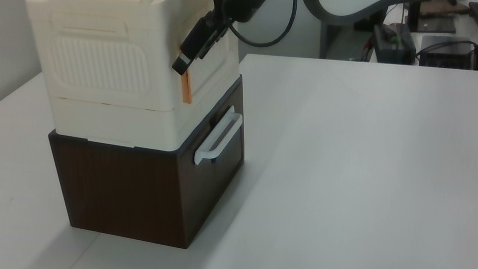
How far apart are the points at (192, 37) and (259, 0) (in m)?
0.109
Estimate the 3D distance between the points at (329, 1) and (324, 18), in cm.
3.3
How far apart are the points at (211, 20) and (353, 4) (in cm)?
22.6
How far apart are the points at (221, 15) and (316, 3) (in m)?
0.174
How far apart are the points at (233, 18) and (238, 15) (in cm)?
0.9
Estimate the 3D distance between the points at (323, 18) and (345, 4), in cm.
4.0
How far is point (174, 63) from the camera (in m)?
0.952
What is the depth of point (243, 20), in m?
0.900
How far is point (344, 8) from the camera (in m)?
0.756
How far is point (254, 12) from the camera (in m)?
0.900
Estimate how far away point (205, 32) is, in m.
0.880
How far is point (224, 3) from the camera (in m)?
0.879
